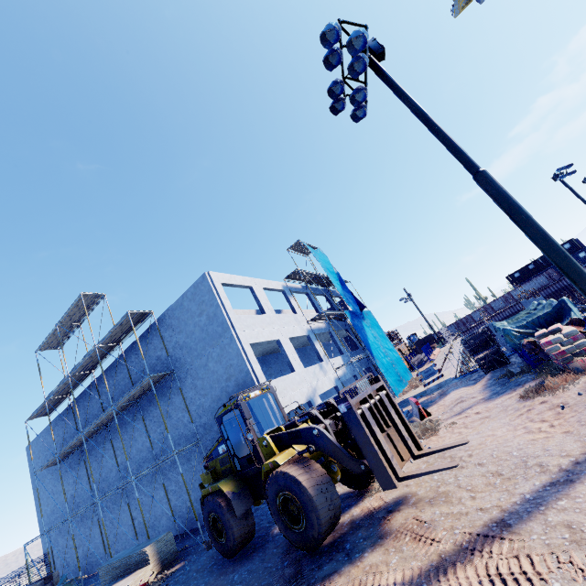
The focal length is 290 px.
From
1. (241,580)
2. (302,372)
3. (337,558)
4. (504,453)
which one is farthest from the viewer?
(302,372)

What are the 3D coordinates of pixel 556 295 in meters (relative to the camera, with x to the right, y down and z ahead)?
(46.89, 0.41, 52.19)

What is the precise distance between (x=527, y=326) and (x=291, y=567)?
11344mm

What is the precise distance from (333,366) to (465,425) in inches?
468

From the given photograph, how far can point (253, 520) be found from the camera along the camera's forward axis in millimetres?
9594

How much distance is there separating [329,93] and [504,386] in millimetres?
12406

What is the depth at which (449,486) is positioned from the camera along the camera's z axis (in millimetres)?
6672

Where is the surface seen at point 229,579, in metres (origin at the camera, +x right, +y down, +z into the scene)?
(-1.77, 7.98, 8.17)

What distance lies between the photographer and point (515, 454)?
6.59m

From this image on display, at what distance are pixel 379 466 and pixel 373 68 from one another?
1089 centimetres

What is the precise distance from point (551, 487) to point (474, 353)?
12226mm

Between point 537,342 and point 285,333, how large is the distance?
12.7 metres

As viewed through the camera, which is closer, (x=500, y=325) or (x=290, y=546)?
(x=290, y=546)

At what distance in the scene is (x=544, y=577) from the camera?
3.54m

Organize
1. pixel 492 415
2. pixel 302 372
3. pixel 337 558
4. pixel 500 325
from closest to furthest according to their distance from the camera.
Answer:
1. pixel 337 558
2. pixel 492 415
3. pixel 500 325
4. pixel 302 372

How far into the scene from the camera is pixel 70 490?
23078mm

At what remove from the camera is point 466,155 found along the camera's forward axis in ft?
24.3

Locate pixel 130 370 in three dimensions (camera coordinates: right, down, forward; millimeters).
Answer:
(-10981, 5228, 19797)

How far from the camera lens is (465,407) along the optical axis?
1157 cm

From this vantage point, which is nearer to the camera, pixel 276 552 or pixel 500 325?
pixel 276 552

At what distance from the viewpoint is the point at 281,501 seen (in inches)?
297

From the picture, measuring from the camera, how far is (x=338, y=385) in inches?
801
